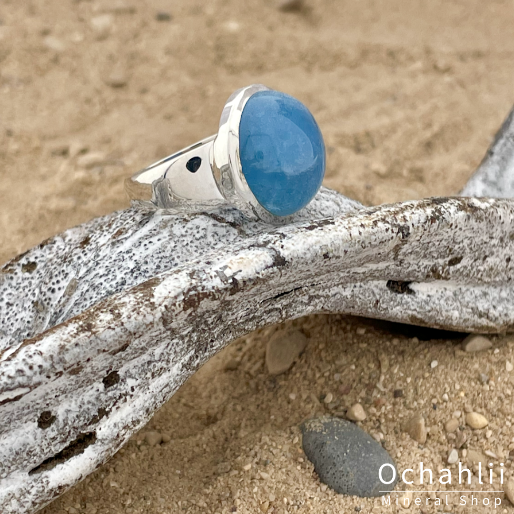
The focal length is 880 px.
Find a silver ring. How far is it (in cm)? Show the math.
Location: (242, 161)
Edge pixels: (131, 198), (322, 136)
Size in pixels = √((322 - 131)² + (198 - 136)²) = 201 px
Real size ≈ 2.7 cm
Distance = focal length · real size / size in pixels = 880 · 2.7 / 201 = 11.8 cm
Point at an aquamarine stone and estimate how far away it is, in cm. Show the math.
Location: (281, 152)
Edge pixels: (269, 91), (292, 213)
Size in pixels = √((292 - 269)² + (213 - 91)²) = 124 px
Real size ≈ 1.7 cm
Distance = focal length · real size / size in pixels = 880 · 1.7 / 124 = 12.1 cm
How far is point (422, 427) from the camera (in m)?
0.134
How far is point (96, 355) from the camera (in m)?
0.112
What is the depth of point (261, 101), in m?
0.119
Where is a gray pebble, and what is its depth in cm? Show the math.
Location: (346, 457)
Edge pixels: (303, 423), (390, 490)
Size in pixels = √((390 - 303)² + (490 - 423)²) = 110 px
Real size ≈ 1.6 cm
Distance = focal length · real size / size in pixels = 880 · 1.6 / 110 = 12.8 cm
